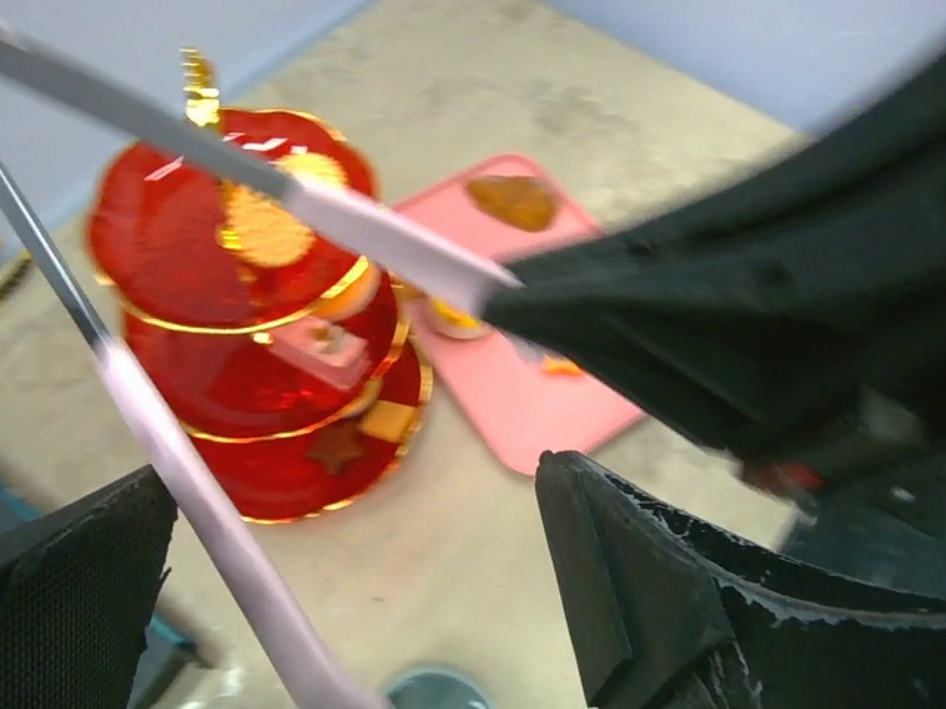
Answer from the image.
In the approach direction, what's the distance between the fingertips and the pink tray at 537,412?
About 25.4 cm.
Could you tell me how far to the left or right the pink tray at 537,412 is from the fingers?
It's 12.5 cm to the right.
